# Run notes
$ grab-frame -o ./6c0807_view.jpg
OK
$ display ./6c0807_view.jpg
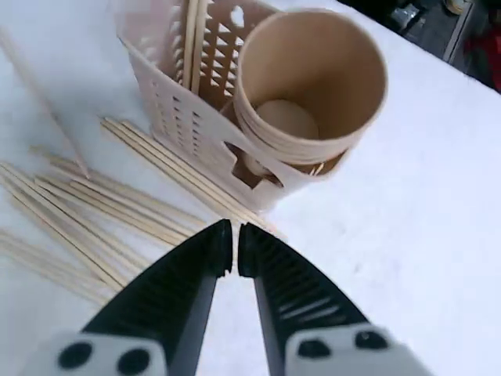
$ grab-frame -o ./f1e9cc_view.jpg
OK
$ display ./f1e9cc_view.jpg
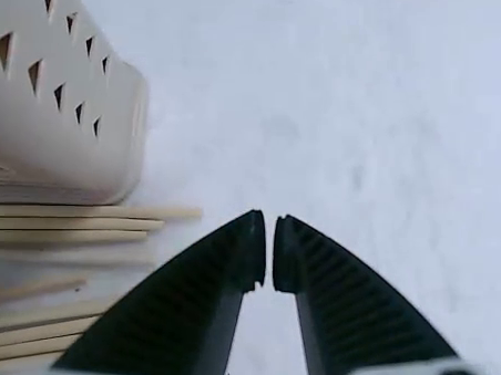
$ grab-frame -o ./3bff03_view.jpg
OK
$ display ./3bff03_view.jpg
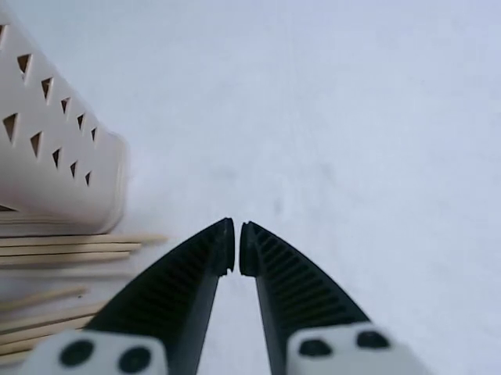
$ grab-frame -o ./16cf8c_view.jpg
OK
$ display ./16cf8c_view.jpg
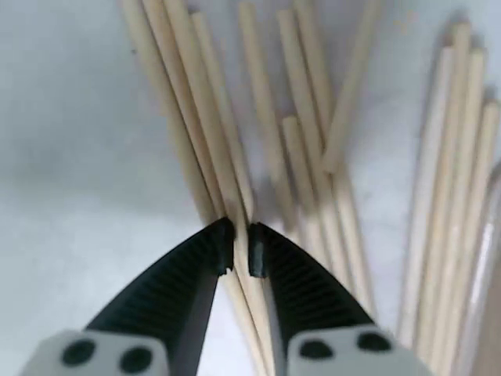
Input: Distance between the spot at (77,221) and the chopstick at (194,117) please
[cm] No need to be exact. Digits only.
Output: 6
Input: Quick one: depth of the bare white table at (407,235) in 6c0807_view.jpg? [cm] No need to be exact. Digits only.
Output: 36
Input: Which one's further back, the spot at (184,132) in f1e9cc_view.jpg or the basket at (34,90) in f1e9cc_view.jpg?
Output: spot at (184,132) in f1e9cc_view.jpg
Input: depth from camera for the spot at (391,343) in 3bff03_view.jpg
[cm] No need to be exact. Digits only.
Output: 8
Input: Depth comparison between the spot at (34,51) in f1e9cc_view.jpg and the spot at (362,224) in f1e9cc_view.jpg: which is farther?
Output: spot at (362,224) in f1e9cc_view.jpg
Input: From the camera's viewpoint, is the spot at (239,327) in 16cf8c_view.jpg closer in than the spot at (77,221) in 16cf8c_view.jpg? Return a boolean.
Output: False
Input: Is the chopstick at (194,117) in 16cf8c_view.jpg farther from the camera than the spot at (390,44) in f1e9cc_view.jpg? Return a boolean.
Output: False
